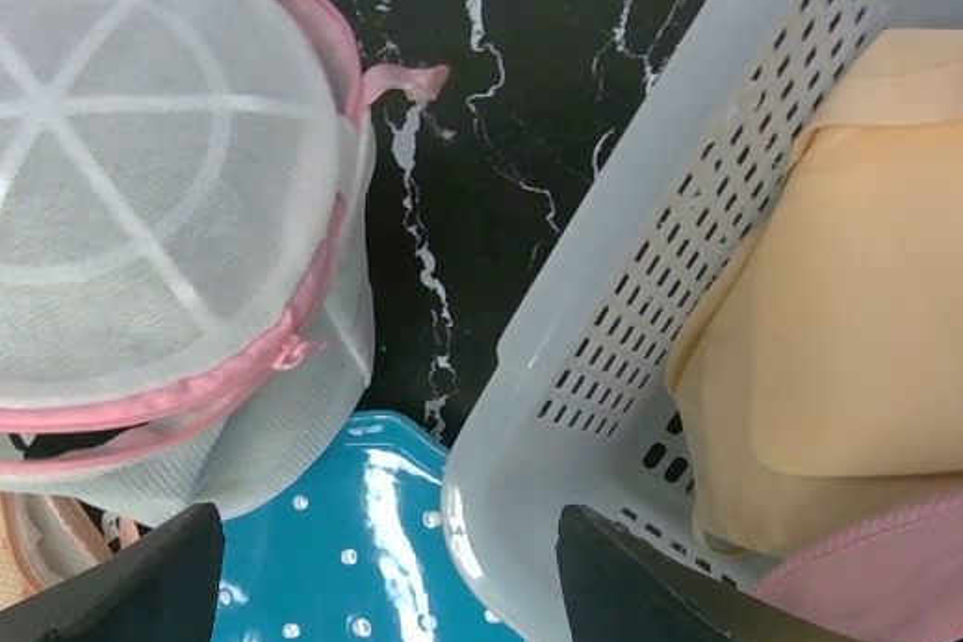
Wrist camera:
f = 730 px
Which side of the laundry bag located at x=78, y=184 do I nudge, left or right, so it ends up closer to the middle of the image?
Left.

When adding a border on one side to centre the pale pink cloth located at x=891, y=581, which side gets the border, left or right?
Right.

